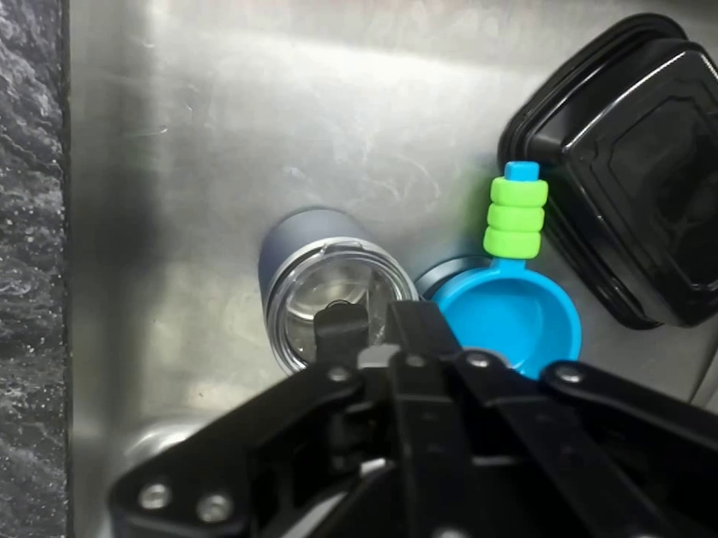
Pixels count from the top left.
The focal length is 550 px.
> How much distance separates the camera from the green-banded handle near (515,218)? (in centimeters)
Approx. 37.7 cm
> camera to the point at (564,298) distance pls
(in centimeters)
Approx. 40.5 cm
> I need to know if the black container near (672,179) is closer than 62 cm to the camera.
Yes
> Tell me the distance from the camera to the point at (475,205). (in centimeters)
Approx. 41.5 cm
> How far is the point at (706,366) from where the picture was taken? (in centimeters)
Approx. 49.9 cm
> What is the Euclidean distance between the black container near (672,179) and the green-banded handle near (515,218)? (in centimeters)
Approx. 10.8 cm
